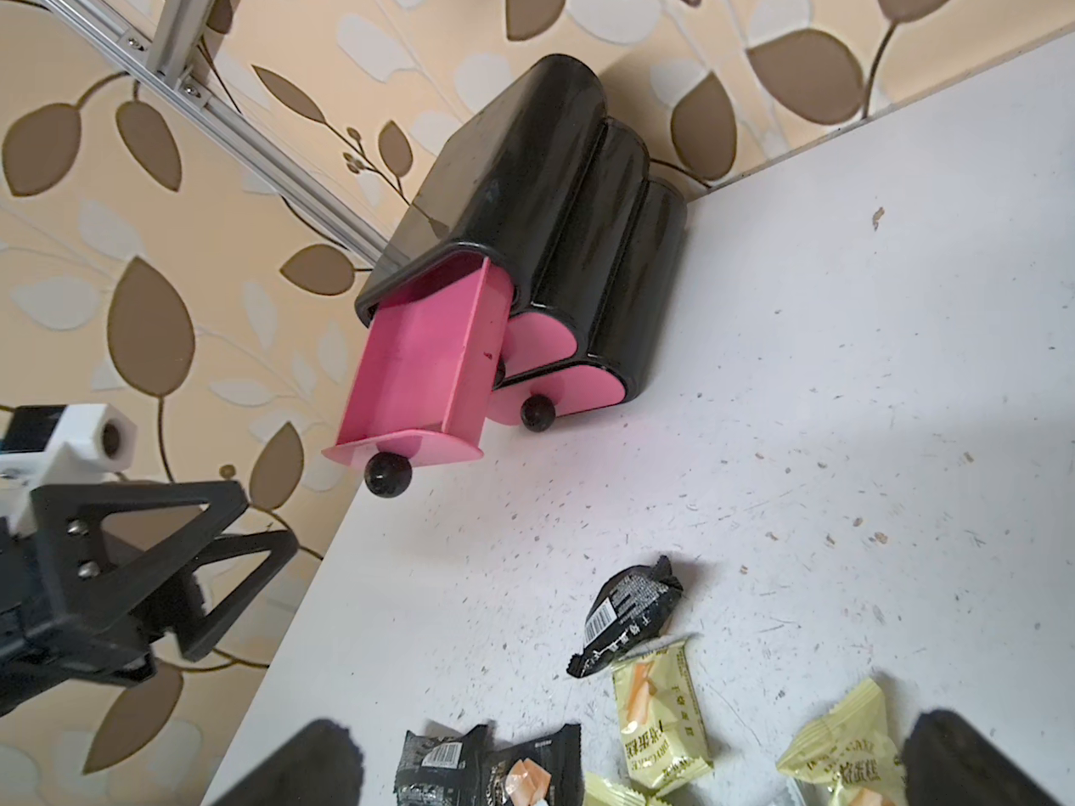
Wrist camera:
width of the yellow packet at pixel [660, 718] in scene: 1.7 inches
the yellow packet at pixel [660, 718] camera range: 11.7 inches
